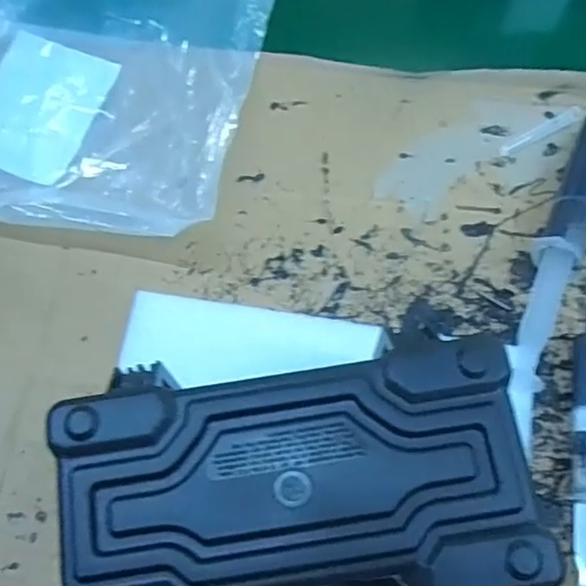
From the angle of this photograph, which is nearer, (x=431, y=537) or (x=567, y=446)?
(x=431, y=537)

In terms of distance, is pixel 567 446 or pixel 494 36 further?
pixel 494 36

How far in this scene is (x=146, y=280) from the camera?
327mm

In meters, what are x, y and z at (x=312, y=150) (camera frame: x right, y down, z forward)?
(0.011, -0.079, 0.359)

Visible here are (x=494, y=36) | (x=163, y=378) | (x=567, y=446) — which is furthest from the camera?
(x=494, y=36)

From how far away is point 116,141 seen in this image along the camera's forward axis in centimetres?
35.9

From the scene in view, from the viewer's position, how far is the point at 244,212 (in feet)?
1.126

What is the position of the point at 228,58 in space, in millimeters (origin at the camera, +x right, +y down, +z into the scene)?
(-38, -136, 377)

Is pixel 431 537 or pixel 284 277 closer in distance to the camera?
pixel 431 537

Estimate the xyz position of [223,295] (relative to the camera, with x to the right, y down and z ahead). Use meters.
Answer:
(-0.037, 0.003, 0.322)

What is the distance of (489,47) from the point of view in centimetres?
153.3

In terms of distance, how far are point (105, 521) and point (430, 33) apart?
60.34 inches

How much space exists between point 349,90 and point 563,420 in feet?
0.716

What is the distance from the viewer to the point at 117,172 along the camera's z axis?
34.9 centimetres

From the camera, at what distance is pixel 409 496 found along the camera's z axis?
192 mm

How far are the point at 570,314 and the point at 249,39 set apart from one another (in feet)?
0.797

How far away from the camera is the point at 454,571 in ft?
0.602

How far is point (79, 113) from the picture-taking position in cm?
36.4

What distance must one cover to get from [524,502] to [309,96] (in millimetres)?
262

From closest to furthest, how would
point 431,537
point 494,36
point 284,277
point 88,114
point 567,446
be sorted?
point 431,537 < point 567,446 < point 284,277 < point 88,114 < point 494,36

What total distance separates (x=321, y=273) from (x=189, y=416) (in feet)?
0.466

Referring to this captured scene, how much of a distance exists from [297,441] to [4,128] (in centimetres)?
26.6

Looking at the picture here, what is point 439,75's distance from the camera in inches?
14.67
